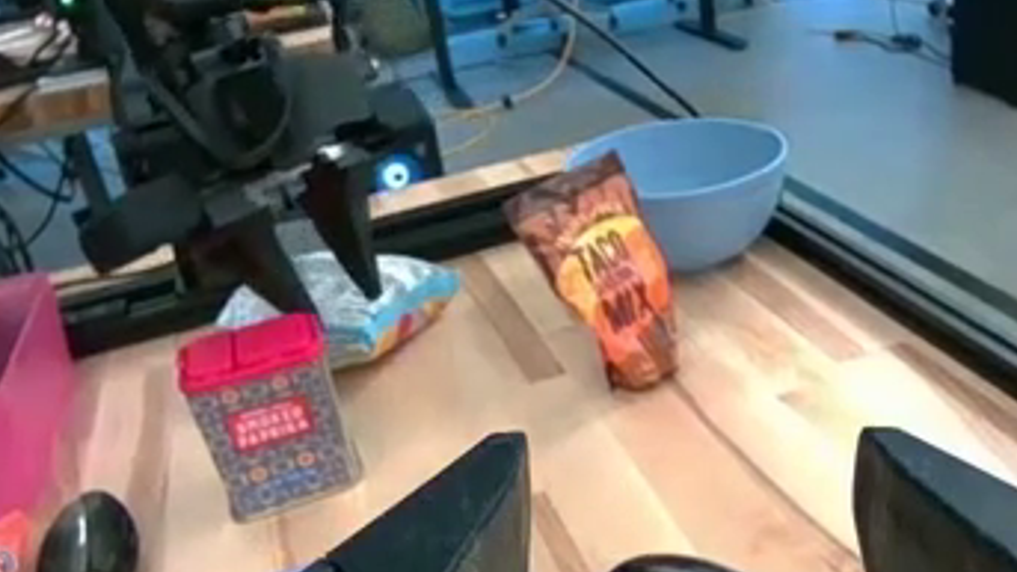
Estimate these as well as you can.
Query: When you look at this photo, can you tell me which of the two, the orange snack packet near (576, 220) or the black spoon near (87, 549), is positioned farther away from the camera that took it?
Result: The orange snack packet.
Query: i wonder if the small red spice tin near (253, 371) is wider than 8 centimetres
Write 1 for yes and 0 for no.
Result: 0
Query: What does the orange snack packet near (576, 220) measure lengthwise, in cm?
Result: 12.2 centimetres.
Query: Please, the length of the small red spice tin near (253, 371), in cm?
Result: 8.8 centimetres.
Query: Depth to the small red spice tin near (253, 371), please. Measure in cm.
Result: 44.0 centimetres.
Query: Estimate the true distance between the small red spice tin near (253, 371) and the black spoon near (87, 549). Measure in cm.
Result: 10.6 centimetres.
